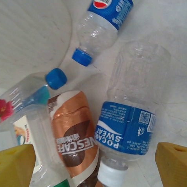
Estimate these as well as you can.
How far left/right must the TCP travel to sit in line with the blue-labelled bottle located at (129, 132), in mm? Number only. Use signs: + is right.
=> 35
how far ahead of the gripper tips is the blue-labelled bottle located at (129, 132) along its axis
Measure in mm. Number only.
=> 52
